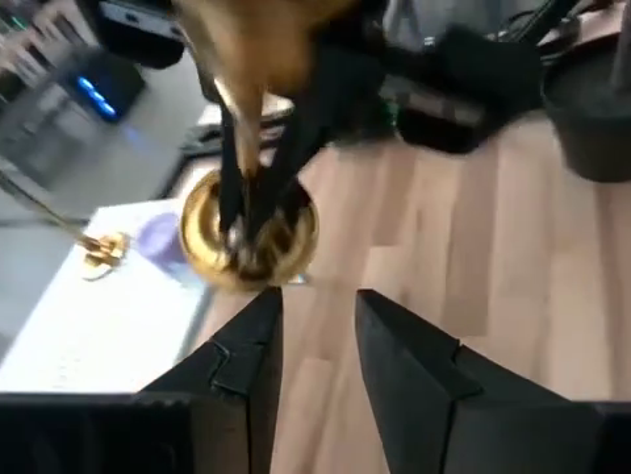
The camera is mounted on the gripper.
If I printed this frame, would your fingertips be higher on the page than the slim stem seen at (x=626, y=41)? No
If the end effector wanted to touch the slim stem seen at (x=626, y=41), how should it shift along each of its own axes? 28.2 cm to the right, 9.2 cm up, 29.8 cm forward
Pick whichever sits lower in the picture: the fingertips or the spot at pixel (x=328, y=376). The spot at pixel (x=328, y=376)
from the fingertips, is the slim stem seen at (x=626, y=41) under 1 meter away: Yes
